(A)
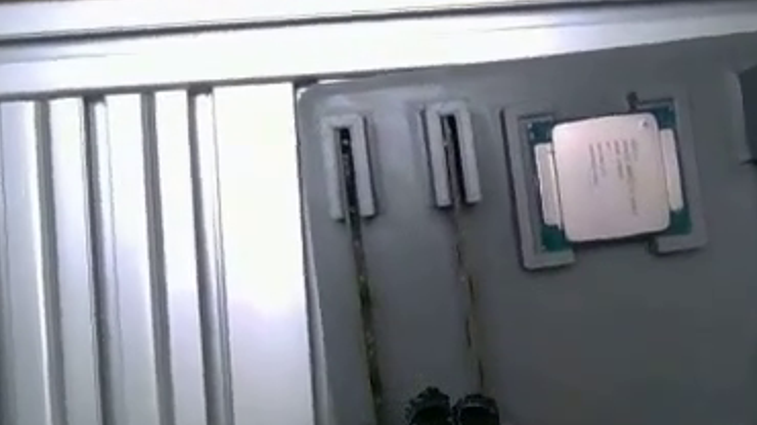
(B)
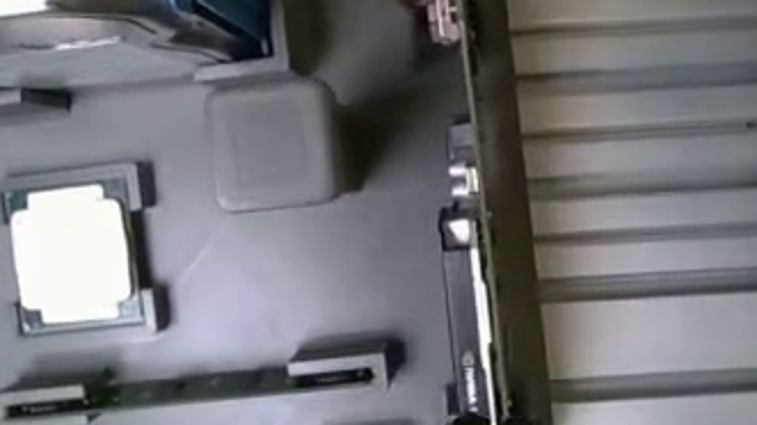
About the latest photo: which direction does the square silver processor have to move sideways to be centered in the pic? Right.
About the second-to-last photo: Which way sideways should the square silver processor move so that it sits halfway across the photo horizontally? Left.
